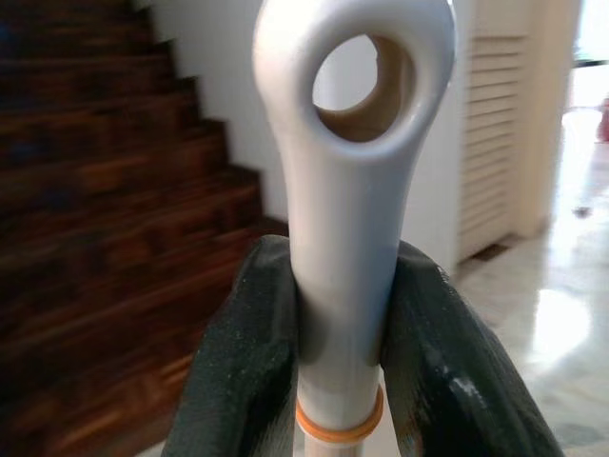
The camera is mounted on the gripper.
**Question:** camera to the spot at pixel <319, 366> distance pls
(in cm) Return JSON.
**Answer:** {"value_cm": 9}

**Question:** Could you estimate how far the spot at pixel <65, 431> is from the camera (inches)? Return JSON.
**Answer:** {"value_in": 32}

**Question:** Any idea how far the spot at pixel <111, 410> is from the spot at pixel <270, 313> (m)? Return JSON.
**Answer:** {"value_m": 0.96}

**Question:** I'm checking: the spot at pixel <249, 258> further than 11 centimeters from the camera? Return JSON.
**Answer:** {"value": false}

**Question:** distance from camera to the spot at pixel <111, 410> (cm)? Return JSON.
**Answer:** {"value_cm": 84}

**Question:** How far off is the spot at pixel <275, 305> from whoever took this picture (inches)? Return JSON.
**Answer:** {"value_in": 3}

